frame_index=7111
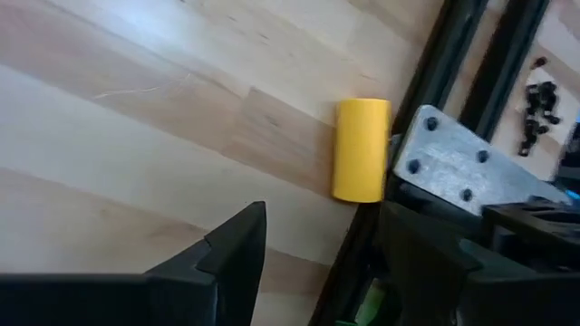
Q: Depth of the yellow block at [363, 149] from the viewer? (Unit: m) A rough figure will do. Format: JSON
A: {"estimate_m": 0.17}
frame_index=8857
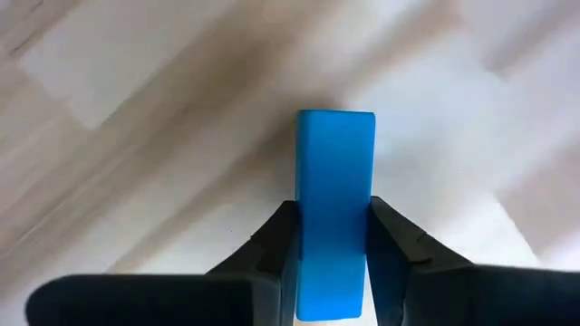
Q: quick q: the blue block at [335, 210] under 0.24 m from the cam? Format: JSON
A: {"estimate": true}
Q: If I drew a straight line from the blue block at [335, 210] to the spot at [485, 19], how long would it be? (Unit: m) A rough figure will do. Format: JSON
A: {"estimate_m": 0.09}
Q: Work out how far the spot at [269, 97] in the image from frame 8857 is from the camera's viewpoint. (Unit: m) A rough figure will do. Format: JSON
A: {"estimate_m": 0.11}
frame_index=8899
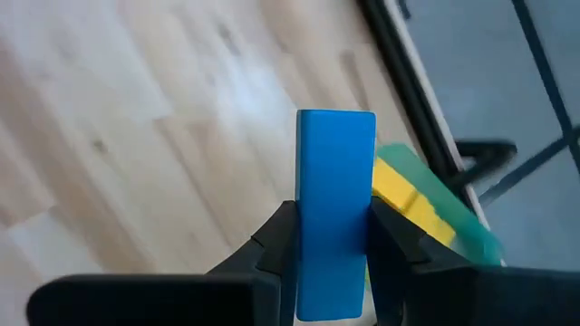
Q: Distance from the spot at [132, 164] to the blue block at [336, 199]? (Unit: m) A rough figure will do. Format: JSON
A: {"estimate_m": 0.25}
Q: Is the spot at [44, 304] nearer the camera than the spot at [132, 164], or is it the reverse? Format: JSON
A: {"estimate": "spot at [44, 304]"}
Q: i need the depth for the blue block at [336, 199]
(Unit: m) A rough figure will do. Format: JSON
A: {"estimate_m": 0.09}
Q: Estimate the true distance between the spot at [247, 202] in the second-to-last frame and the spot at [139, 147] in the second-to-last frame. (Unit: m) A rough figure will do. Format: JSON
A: {"estimate_m": 0.05}
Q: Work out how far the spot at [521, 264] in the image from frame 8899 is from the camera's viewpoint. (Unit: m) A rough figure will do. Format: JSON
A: {"estimate_m": 1.43}
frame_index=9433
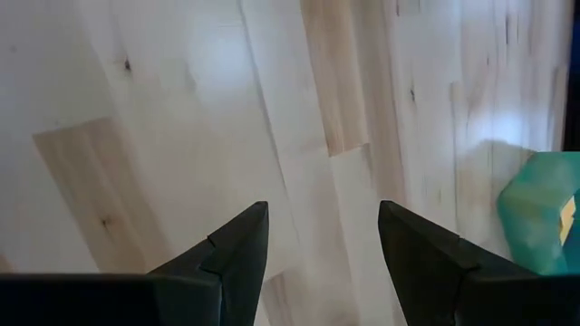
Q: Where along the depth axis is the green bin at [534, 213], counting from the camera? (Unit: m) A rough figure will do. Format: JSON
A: {"estimate_m": 0.34}
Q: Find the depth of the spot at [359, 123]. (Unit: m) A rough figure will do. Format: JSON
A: {"estimate_m": 0.25}
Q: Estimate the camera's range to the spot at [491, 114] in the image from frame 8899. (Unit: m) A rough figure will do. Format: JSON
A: {"estimate_m": 1.34}
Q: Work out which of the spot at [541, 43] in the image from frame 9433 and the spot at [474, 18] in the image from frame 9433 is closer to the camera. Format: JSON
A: {"estimate": "spot at [474, 18] in the image from frame 9433"}
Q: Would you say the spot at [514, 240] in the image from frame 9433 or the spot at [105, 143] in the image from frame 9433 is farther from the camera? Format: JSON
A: {"estimate": "spot at [514, 240] in the image from frame 9433"}
